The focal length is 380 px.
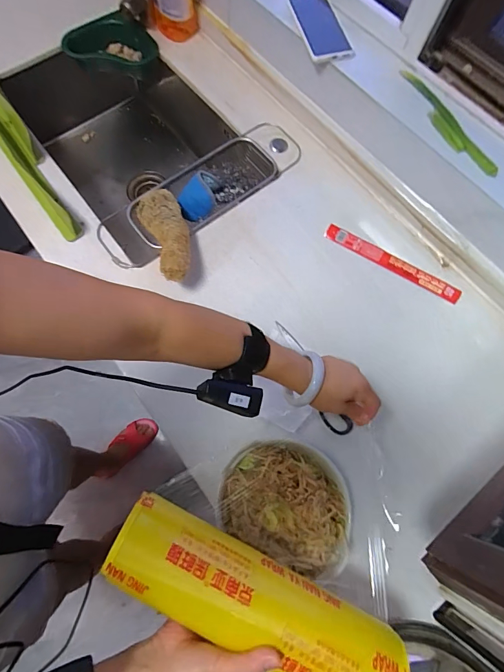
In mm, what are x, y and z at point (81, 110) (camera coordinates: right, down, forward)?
(-431, -570, 903)

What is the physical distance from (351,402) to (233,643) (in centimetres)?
28.2

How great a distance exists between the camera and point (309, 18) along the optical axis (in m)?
0.690

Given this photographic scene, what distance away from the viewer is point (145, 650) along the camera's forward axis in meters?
0.409

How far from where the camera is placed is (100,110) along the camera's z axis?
3.038 feet

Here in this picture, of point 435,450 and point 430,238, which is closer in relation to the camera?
point 435,450

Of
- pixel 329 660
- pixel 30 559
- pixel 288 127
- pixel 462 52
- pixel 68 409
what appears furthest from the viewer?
pixel 68 409

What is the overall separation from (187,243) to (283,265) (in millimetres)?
180

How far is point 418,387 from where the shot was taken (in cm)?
66.8

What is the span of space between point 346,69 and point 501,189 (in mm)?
325

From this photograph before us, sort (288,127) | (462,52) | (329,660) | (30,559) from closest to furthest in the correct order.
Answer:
1. (329,660)
2. (30,559)
3. (462,52)
4. (288,127)

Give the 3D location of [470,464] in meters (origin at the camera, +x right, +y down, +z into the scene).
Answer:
(0.321, 0.186, 0.608)

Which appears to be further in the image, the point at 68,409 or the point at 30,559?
the point at 68,409

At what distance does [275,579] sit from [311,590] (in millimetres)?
42

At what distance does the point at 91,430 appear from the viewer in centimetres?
129.3

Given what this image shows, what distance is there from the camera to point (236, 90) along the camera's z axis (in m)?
0.771

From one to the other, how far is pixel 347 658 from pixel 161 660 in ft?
0.592

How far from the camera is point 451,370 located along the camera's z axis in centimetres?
66.6

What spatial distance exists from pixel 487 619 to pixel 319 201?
23.99 inches

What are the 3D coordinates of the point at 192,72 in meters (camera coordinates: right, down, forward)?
(-0.129, -0.575, 0.784)

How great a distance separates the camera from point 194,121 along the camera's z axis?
3.106 ft

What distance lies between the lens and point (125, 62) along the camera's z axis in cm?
77.6

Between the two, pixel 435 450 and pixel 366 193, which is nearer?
pixel 435 450
